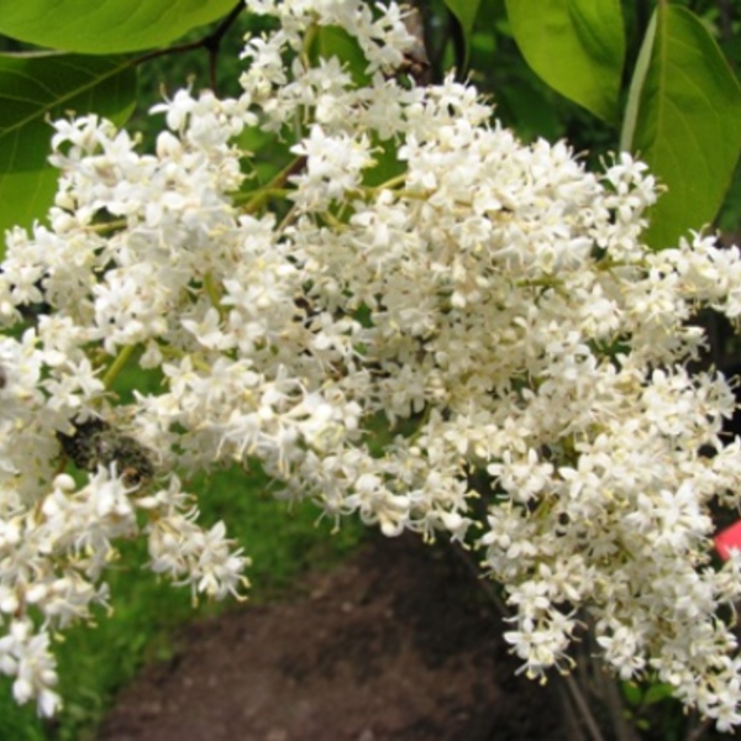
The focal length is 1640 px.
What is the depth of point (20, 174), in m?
0.33
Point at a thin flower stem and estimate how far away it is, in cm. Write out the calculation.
Position in the image: (274, 185)
Edge pixels: (245, 213), (305, 158)
Span in the image = sqrt((305 - 245)**2 + (213 - 158)**2) = 81 px
Actual span ~ 1.5 cm
Depth = focal length * actual span / span in the image = 1640 * 1.5 / 81 = 30.4 cm
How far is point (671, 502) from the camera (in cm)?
29.9
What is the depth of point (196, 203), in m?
0.27
